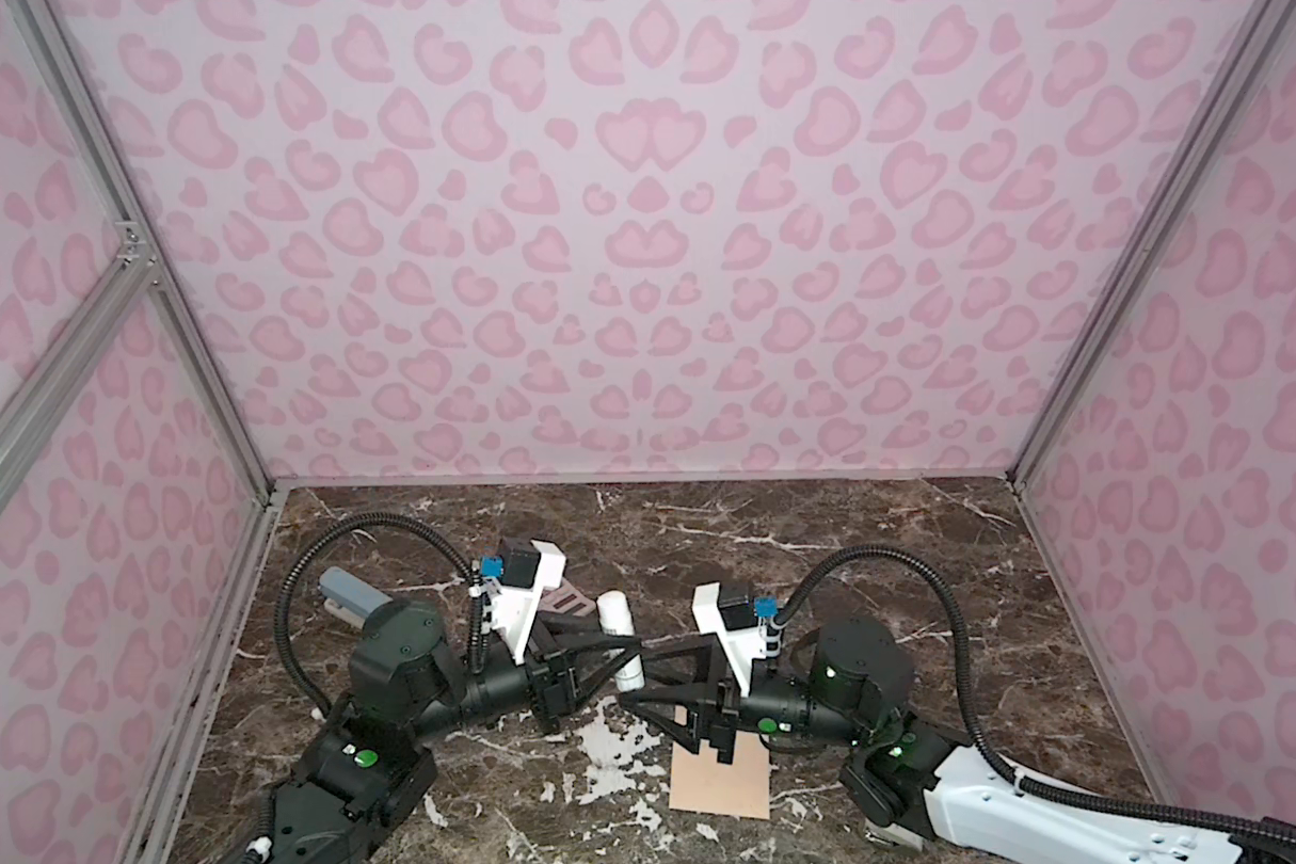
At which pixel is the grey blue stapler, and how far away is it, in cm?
(350, 598), 103.0 cm
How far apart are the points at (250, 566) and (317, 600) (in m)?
0.151
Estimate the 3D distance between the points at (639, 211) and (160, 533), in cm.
72.4
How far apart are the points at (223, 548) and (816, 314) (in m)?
0.909
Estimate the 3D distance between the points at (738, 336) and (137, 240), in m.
0.745
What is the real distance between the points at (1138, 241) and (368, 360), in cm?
98.4
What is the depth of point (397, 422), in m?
1.191
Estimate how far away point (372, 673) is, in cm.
53.6
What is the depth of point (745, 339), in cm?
108.9
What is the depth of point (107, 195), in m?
0.887
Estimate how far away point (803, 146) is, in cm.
90.3
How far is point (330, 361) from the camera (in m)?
1.106
